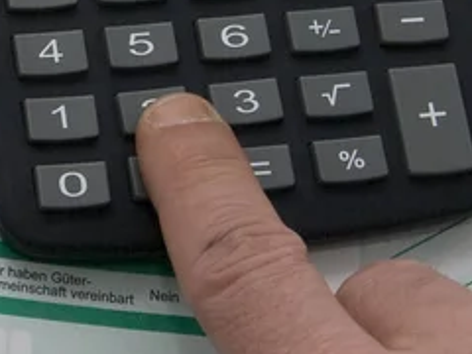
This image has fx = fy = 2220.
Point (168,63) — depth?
Point (168,63) sits about 46.9 centimetres away.

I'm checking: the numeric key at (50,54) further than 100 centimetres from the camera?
nope

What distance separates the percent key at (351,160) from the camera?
The depth is 46.8 centimetres.

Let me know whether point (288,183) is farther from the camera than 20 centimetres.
yep

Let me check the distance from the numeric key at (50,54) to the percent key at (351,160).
They're about 6.7 centimetres apart.

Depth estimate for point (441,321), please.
It's about 44.7 centimetres away.

